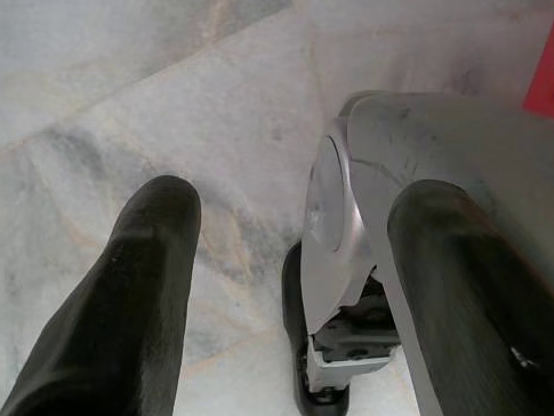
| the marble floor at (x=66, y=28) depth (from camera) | 0.547 m |
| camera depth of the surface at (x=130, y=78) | 0.550 m |
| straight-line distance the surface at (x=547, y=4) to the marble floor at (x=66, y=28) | 0.582 m |
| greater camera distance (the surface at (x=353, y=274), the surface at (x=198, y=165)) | the surface at (x=198, y=165) |
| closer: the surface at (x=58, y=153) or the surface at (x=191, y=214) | the surface at (x=191, y=214) |
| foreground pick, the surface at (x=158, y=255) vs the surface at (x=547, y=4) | the surface at (x=158, y=255) |
